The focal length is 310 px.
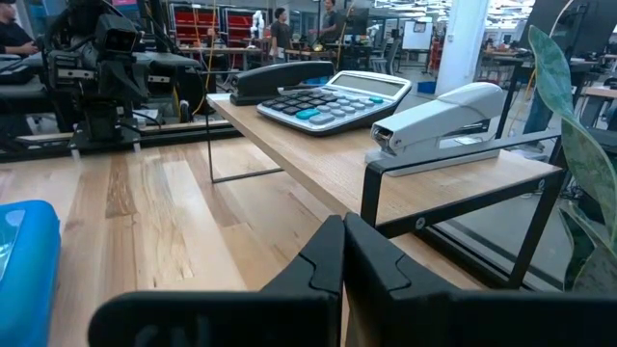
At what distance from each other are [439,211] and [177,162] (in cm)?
55.8

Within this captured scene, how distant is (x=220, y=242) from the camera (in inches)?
15.33

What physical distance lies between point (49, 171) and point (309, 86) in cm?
49.8

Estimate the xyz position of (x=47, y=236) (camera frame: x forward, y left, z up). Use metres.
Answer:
(0.307, 0.263, -0.062)

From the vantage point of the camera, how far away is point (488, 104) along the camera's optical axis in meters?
0.250

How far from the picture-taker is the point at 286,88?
0.450m

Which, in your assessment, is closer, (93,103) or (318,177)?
(318,177)

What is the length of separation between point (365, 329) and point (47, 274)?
0.324 metres

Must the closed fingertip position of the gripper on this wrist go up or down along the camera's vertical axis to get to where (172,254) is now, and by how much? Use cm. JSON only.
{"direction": "down", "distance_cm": 7.6}

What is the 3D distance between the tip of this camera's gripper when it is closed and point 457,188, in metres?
0.137

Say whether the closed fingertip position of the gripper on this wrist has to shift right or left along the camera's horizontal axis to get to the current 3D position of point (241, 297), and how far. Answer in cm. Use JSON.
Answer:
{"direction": "left", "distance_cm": 1.9}

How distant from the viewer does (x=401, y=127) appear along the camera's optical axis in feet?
0.722

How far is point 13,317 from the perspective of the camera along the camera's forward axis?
8.15 inches

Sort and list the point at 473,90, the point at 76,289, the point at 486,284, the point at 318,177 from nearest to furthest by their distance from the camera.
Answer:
the point at 318,177 → the point at 473,90 → the point at 76,289 → the point at 486,284

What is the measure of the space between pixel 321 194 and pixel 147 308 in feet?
0.576

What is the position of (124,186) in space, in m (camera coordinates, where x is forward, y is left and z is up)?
(0.518, 0.313, -0.020)

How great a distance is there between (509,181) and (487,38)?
4182 millimetres

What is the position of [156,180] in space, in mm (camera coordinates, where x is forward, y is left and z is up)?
(542, 271, -11)

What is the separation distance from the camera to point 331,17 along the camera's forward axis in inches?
164.85

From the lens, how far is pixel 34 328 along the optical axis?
21.8cm

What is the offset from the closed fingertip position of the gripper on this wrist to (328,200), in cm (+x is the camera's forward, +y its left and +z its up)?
(9.2, 0.0, 0.2)

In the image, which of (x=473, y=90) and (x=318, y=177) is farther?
(x=473, y=90)

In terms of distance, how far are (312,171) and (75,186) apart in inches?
18.84

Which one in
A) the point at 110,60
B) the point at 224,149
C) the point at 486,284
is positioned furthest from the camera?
the point at 224,149

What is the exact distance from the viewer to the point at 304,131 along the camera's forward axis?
0.309 meters

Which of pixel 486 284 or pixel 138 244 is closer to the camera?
pixel 486 284

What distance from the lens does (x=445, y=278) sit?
0.347m
